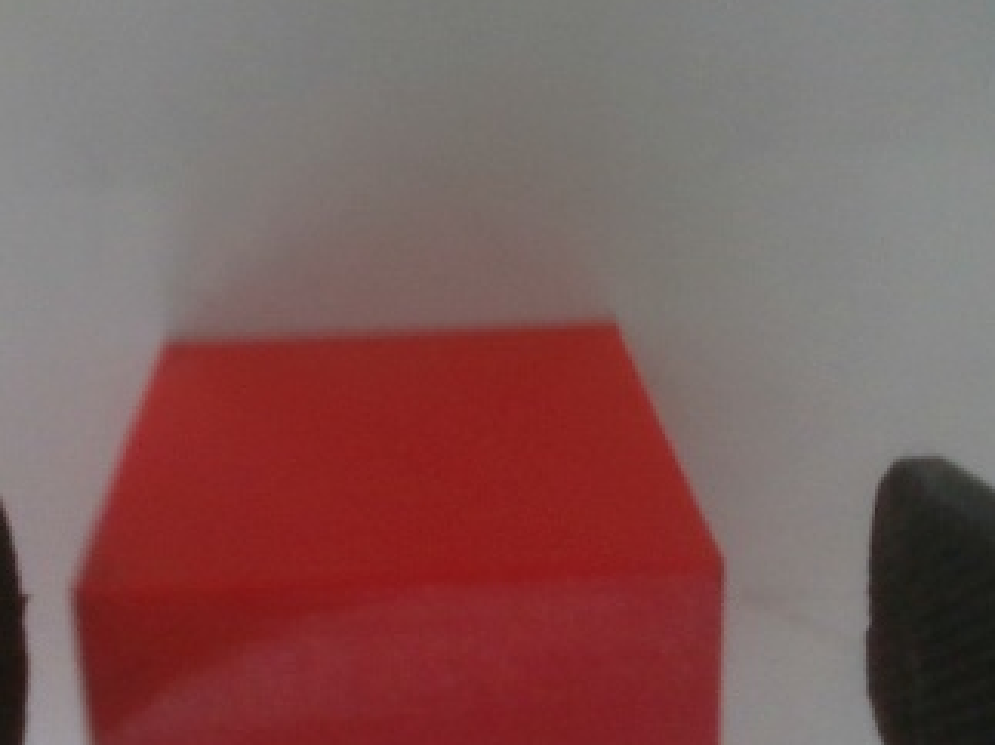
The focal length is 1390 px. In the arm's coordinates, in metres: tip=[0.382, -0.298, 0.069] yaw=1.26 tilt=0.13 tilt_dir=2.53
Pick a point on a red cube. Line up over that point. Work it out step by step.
Red cube: at (395, 540)
Going straight down, the gripper lands at: (478, 566)
Error right in the image ≈ -0.007 m
Error up in the image ≈ 0.005 m
Image right, in the arm's axes = (cos(yaw), sin(yaw)) = (cos(1.26), sin(1.26)) = (0.306, 0.952)
Image up, in the arm's axes = (-sin(yaw), cos(yaw)) = (-0.952, 0.306)
Move = error right × image right + error up × image up = -0.007 × (0.306, 0.952) + 0.005 × (-0.952, 0.306) = (-0.007, -0.005) m
Target = tip + move = (0.382, -0.298) + (-0.007, -0.005) = (0.375, -0.303) m
Length of the move = √((-0.007)² + (-0.005)²) = 0.009 m
Lined up already (within 0.02 m)? 0.009 < 0.02, so yes
